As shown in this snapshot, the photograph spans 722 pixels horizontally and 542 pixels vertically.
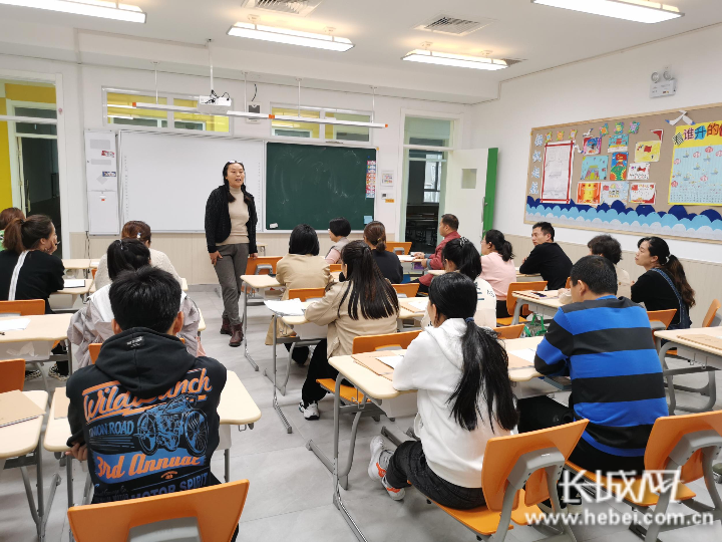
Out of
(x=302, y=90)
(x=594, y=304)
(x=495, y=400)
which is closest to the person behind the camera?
(x=495, y=400)

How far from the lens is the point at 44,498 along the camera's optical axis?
7.75 feet

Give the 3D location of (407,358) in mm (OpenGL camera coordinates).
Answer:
(169, -318, -1841)

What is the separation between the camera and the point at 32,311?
122 inches

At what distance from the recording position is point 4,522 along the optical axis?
221 cm

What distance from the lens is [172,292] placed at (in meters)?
1.44

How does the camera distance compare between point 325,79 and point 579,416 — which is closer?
point 579,416

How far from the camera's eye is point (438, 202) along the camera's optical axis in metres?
9.23

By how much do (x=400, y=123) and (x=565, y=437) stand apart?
7325mm

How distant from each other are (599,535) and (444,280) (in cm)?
144

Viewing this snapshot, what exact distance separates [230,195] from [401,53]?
10.6ft

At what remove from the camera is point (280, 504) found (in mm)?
2424

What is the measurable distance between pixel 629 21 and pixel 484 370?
4920 mm

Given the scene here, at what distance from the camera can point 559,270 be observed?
16.1ft

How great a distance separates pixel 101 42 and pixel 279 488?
5.71 meters

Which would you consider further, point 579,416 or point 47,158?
point 47,158

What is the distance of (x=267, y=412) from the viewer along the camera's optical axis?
345cm

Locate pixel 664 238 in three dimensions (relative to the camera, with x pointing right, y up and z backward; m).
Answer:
(3.36, 0.36, -5.62)

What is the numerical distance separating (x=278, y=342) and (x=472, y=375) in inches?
85.0

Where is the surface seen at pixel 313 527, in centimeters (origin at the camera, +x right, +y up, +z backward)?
(-21, -114, -227)

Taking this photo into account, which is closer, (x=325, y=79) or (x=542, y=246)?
(x=542, y=246)

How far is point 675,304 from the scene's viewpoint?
12.2 feet

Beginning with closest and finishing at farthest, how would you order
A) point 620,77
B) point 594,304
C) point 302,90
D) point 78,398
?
1. point 78,398
2. point 594,304
3. point 620,77
4. point 302,90
